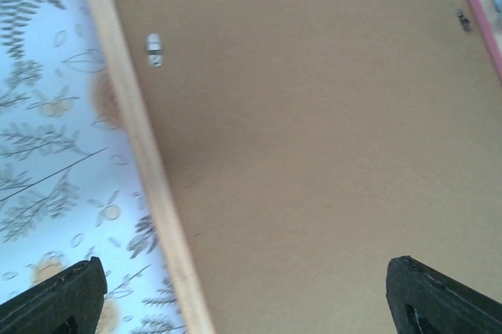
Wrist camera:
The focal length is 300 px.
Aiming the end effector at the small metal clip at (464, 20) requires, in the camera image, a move up.
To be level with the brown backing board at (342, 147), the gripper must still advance 0.149 m.
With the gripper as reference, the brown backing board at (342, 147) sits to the right.
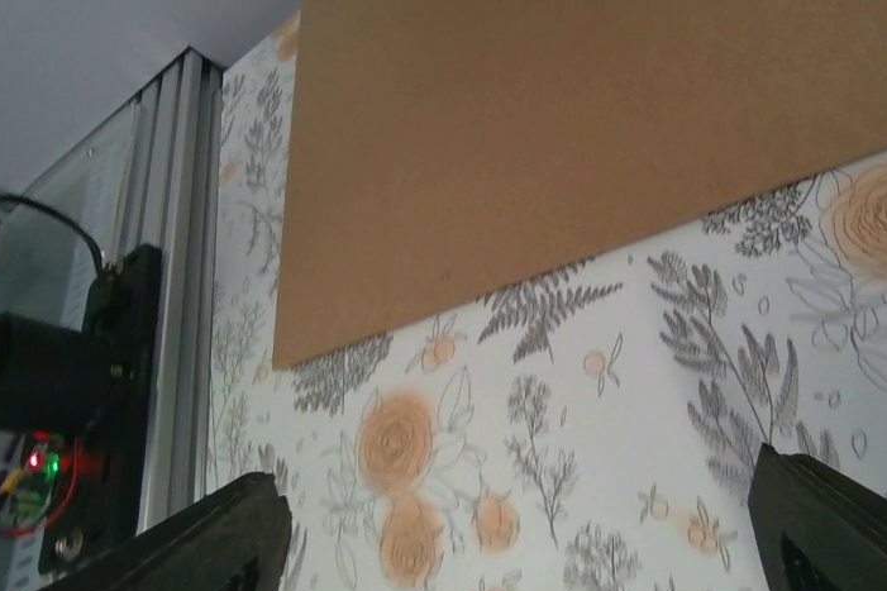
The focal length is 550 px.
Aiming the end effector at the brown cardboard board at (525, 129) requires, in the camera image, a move up.
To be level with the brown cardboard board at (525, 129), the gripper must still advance 0.185 m.
